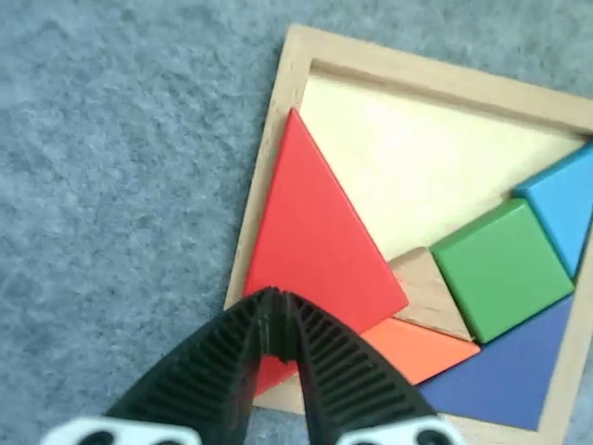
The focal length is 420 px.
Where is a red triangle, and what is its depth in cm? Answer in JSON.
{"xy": [310, 222], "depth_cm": 13.2}
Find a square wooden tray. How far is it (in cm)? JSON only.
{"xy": [418, 78], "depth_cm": 13.7}
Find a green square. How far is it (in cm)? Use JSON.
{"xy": [500, 270], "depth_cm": 14.0}
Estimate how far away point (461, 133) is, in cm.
14.5
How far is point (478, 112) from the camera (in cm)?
14.5
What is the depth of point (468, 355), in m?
0.141
